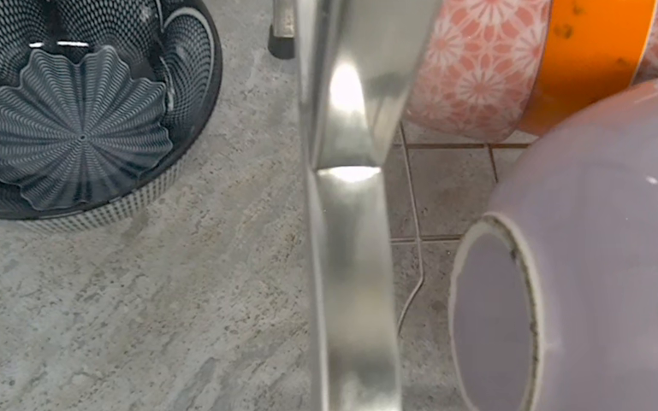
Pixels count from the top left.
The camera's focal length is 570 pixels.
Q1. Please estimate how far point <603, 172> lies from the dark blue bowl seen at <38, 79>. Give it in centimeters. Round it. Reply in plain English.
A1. Close to 22 cm.

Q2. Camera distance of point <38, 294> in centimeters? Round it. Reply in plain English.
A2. Roughly 23 cm from the viewpoint.

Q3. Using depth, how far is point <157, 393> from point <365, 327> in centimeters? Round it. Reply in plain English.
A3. I'd say 16 cm.

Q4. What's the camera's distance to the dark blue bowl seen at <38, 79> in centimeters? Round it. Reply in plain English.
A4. That's 25 cm.

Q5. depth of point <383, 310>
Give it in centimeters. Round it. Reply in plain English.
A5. Somewhere near 8 cm.

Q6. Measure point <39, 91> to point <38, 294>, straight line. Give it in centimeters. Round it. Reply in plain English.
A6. Around 8 cm.

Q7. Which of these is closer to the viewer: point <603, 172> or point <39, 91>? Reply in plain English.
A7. I'd say point <603, 172>.

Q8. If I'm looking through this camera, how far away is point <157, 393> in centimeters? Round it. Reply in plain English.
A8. It's about 22 cm away.

